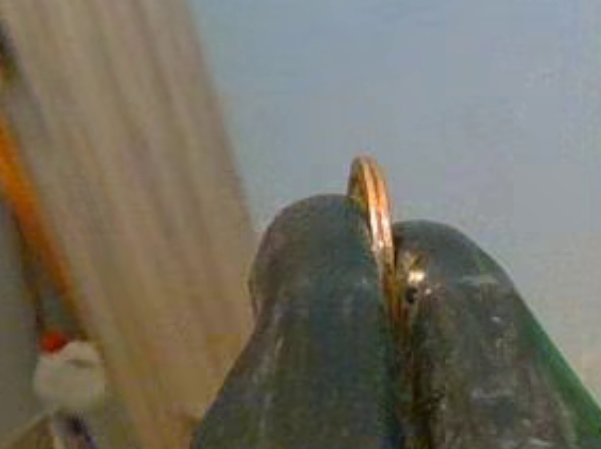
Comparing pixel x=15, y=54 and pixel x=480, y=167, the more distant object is pixel x=15, y=54.
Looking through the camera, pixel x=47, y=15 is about 85.4 centimetres away.
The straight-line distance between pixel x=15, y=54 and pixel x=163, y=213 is 23.2 centimetres.
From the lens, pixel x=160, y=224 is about 91.3 centimetres away.
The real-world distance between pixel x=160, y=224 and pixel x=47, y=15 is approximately 24.3 centimetres.
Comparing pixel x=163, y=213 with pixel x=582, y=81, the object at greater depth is pixel x=163, y=213.
